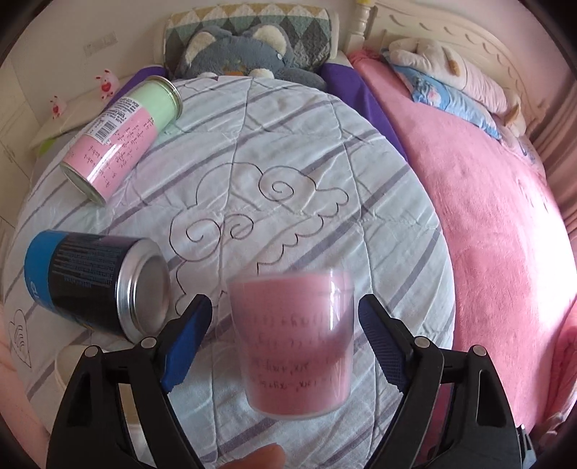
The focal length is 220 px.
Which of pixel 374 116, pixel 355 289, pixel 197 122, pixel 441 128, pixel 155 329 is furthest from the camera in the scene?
pixel 441 128

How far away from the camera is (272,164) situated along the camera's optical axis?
19.2cm

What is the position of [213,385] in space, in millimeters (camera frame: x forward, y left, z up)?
(115, 45, -95)

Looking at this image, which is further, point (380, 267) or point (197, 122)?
point (197, 122)

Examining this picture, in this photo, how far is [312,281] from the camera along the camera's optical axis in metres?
0.090

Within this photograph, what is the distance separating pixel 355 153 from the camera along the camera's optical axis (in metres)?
0.208

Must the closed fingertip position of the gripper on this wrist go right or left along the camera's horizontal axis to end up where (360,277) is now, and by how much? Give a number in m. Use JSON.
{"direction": "right", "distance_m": 0.056}

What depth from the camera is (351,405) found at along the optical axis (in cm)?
11.3

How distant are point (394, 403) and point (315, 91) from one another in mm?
355

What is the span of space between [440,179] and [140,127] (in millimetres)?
585

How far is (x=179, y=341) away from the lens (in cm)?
7.5

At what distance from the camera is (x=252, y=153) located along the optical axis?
0.197 m

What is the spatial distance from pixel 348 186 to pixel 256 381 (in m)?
0.166

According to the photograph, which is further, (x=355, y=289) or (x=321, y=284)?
(x=355, y=289)

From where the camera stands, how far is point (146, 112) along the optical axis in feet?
0.509

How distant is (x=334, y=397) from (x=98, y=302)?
0.128 meters

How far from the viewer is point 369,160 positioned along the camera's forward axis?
0.206m

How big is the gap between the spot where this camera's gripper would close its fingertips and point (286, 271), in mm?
24

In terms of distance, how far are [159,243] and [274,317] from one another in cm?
11.6

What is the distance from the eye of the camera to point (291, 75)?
0.591 m

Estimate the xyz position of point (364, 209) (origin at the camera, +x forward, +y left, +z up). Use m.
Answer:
(0.180, -0.069, 0.024)

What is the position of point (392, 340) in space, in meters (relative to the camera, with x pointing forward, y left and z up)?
(0.073, -0.043, -0.040)

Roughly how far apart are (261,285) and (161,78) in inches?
9.11

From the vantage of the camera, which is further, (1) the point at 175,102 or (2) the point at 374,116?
(2) the point at 374,116

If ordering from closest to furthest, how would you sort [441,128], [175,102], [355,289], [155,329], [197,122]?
[155,329] < [355,289] < [175,102] < [197,122] < [441,128]

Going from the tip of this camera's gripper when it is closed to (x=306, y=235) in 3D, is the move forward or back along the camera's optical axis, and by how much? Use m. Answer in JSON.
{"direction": "forward", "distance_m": 0.034}

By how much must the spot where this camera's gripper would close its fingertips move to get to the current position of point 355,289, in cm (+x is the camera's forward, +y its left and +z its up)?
(1.8, -5.1, -0.2)
